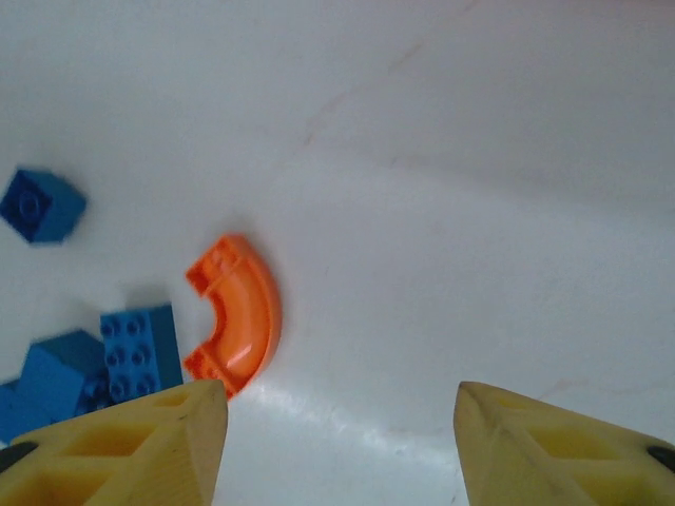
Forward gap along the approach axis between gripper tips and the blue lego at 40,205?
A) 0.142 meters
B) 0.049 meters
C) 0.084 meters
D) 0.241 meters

A) 0.142 meters

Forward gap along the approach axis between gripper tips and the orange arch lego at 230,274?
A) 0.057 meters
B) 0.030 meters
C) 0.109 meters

C) 0.109 meters

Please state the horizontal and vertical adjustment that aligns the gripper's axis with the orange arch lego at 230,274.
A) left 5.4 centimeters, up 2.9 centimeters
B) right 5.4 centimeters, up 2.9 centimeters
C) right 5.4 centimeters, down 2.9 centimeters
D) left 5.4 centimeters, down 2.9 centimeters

D) left 5.4 centimeters, down 2.9 centimeters

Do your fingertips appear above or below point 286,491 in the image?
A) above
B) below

A) above

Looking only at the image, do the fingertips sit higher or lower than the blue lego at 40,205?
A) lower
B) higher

A) lower

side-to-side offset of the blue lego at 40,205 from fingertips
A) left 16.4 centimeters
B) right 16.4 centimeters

A) left 16.4 centimeters

